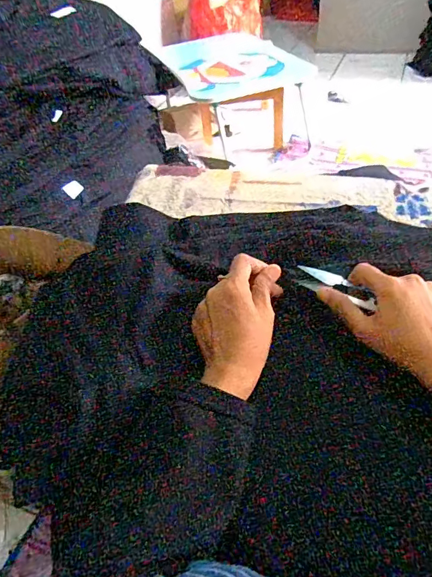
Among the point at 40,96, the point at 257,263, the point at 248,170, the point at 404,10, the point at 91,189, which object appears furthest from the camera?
the point at 404,10

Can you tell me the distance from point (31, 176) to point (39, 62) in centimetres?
22.6

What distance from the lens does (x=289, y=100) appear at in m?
1.29

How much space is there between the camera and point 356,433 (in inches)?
14.95

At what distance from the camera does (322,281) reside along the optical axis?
0.42m

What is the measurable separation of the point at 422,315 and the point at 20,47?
33.34 inches

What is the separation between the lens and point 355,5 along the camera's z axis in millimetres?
1955

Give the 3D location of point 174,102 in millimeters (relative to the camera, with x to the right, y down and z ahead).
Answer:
(-163, -739, 1697)

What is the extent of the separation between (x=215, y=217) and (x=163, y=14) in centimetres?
154.3

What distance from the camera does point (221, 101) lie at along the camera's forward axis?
117.8 cm

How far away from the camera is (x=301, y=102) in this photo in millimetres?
1270

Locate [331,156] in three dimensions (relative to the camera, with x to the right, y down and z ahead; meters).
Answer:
(0.359, -0.410, 1.327)

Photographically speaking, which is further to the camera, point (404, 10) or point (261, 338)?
point (404, 10)

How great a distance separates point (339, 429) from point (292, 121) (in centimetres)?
114.4

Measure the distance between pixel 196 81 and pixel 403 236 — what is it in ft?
3.19

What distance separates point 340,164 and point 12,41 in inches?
36.31

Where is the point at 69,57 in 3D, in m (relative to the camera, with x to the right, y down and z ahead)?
(-0.300, -0.472, 0.872)

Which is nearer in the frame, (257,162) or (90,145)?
(90,145)

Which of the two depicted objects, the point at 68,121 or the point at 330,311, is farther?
the point at 68,121

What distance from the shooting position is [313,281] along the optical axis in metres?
0.42

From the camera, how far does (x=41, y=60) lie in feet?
2.73

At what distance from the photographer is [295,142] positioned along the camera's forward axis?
135.6 centimetres

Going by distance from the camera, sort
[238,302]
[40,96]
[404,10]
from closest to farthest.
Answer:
[238,302], [40,96], [404,10]
